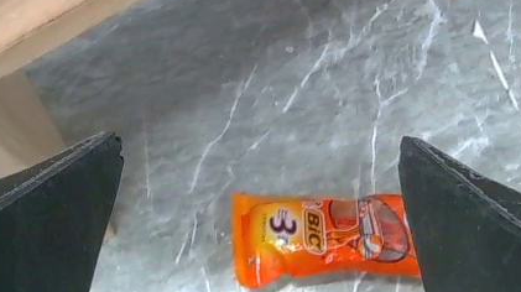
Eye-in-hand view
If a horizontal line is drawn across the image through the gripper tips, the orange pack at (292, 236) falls below it.
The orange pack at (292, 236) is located 198 millimetres from the end effector's fingertips.
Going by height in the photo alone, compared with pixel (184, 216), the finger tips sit higher.
